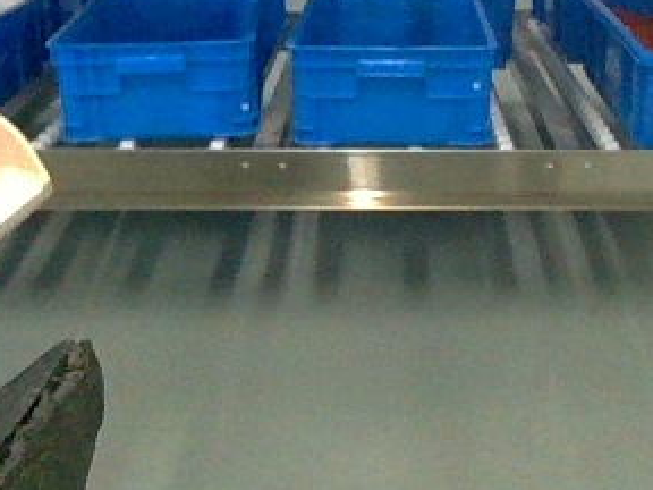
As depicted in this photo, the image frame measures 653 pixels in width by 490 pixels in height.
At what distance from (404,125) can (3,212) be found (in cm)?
114.6

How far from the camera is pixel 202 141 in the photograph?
4.981 ft

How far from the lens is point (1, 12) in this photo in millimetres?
1753

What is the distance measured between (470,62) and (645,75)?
268 mm

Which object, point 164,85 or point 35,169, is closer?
point 35,169

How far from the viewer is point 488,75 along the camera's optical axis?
54.36 inches

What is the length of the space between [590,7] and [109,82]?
2.845 feet

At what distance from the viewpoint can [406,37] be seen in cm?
171.0

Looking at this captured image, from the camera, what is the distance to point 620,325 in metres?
1.60

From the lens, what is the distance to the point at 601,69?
160.6 cm

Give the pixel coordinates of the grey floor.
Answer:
(504, 355)

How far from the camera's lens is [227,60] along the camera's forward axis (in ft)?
4.72

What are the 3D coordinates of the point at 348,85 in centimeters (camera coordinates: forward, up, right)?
(141.1, 25.3, 3.6)

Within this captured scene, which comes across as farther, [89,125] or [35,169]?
[89,125]

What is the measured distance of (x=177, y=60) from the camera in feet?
4.71

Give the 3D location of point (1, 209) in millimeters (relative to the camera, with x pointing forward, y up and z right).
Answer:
(333, 13, -116)

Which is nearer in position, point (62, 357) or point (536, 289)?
point (62, 357)

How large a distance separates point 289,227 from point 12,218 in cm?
155.0
